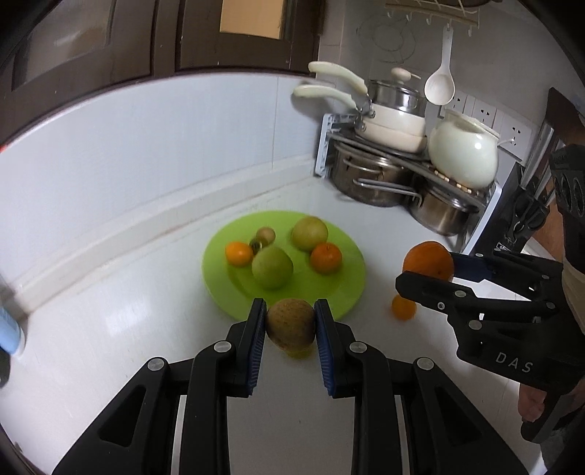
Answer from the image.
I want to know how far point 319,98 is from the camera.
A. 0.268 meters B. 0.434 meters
B. 0.434 meters
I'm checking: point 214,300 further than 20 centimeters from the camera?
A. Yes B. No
A. Yes
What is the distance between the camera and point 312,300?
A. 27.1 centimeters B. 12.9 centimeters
A. 27.1 centimeters
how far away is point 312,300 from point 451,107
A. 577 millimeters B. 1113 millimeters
A. 577 millimeters
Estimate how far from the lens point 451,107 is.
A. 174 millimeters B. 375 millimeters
B. 375 millimeters
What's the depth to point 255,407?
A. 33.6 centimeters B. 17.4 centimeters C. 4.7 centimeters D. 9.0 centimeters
B. 17.4 centimeters
